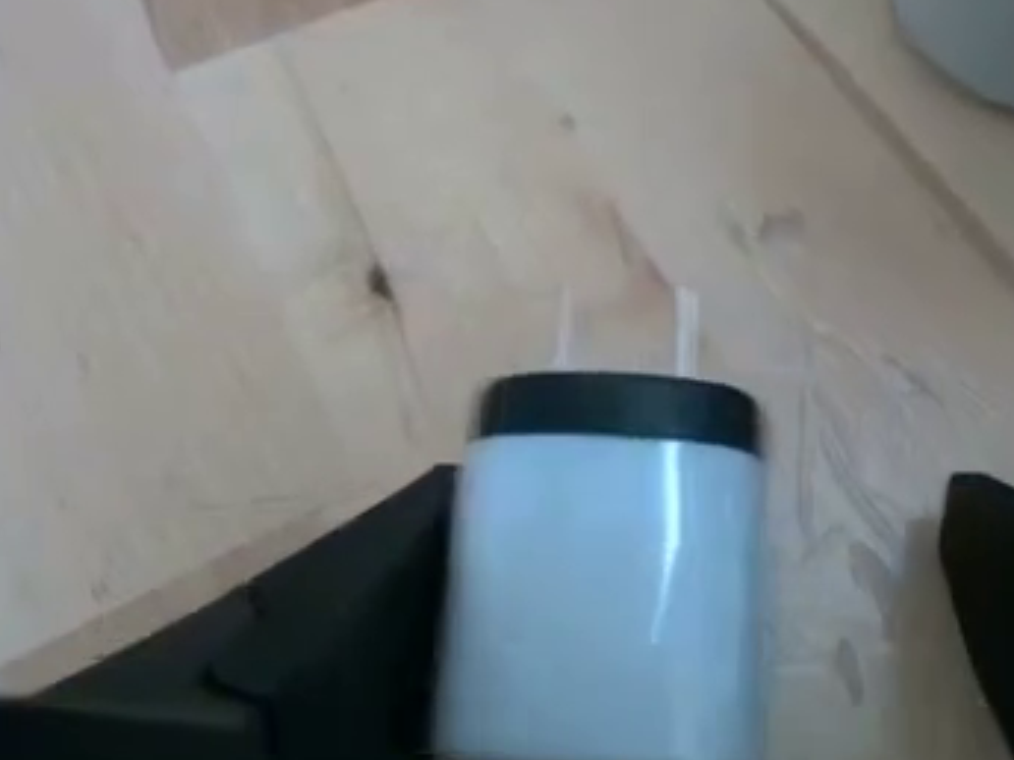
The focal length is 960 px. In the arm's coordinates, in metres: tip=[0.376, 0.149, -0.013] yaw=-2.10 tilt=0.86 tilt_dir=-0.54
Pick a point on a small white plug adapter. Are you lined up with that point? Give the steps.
Small white plug adapter: pixel (599, 561)
Where the gripper would land if it went straight down: (713, 506)
Gap right in the image ≈ -0.013 m
Gap up in the image ≈ -0.014 m
Image right, in the arm's axes = (cos(yaw), sin(yaw)) = (cos(-2.10), sin(-2.10)) = (-0.505, -0.863)
Image up, in the arm's axes = (-sin(yaw), cos(yaw)) = (0.863, -0.505)
Move = gap right × image right + gap up × image up = -0.013 × (-0.505, -0.863) + (-0.014) × (0.863, -0.505) = (-0.006, 0.018) m
New position = tip + move = (0.376, 0.149) + (-0.006, 0.018) = (0.370, 0.167) m
Length of the move = √((-0.006)² + 0.018²) = 0.019 m
Lined up (within 0.02 m)? 0.019 < 0.02, so yes
